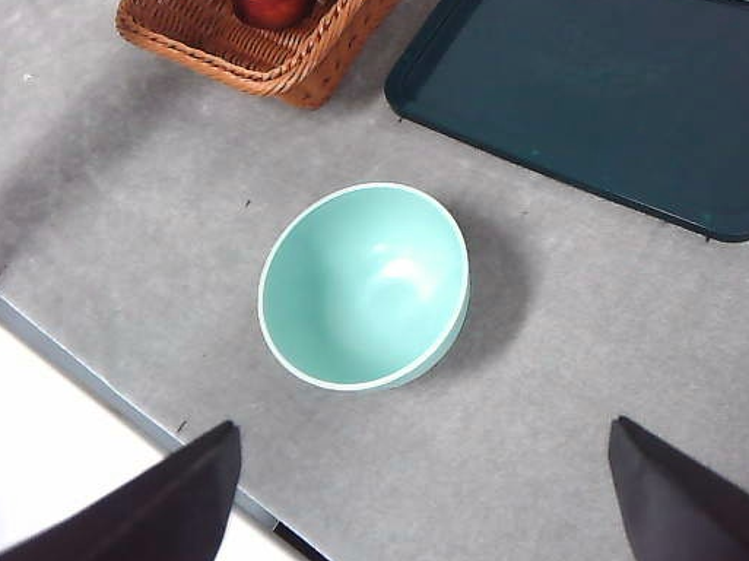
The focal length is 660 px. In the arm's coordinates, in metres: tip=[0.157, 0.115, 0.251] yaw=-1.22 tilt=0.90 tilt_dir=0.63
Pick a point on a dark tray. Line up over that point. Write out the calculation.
Dark tray: pixel (632, 73)
Spot straight below the gripper: (576, 556)
Gap right in the picture ≈ 0.062 m
Gap up in the picture ≈ 0.277 m
Picture right, in the arm's axes = (cos(yaw), sin(yaw)) = (cos(-1.22), sin(-1.22)) = (0.344, -0.939)
Picture up, in the arm's axes = (-sin(yaw), cos(yaw)) = (0.939, 0.344)
Move = gap right × picture right + gap up × picture up = 0.062 × (0.344, -0.939) + 0.277 × (0.939, 0.344) = (0.281, 0.037) m
Target = tip + move = (0.157, 0.115) + (0.281, 0.037) = (0.438, 0.152) m
Length of the move = √(0.281² + 0.037²) = 0.283 m
Already lined up (within 0.02 m)? 0.283 ≥ 0.02, so no
